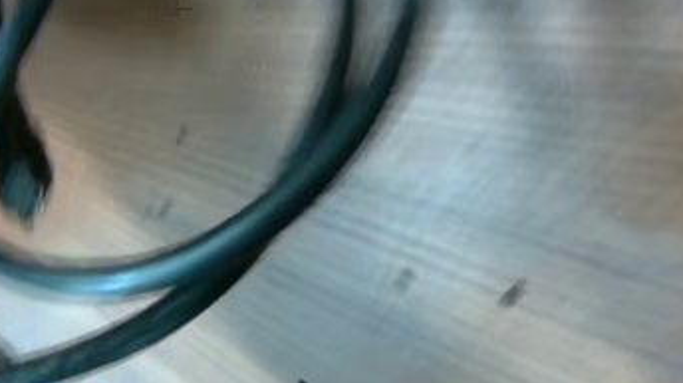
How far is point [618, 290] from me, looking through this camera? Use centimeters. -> Somewhere near 10.6cm.
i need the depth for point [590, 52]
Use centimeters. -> About 9.0cm.
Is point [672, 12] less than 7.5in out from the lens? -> yes
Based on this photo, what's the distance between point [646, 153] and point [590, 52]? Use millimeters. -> 17mm or so.
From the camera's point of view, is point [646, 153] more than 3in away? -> yes
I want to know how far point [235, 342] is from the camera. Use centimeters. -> Close to 22.7cm.
